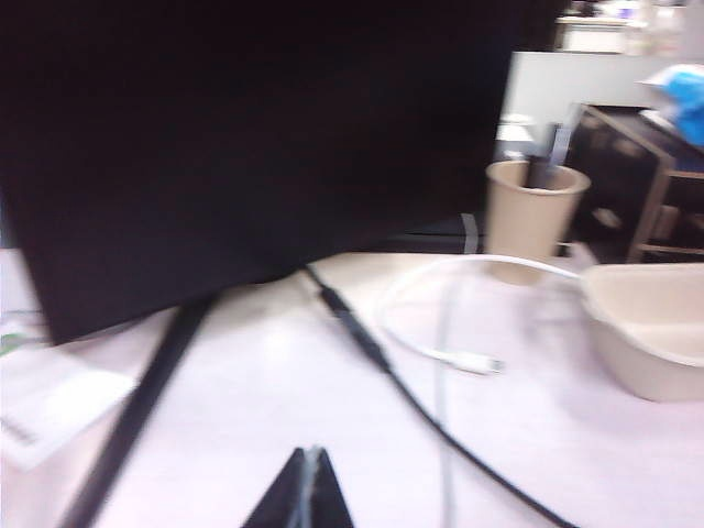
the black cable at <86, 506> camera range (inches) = 9.8
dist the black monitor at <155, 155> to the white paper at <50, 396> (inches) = 6.7
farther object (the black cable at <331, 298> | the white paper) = black cable
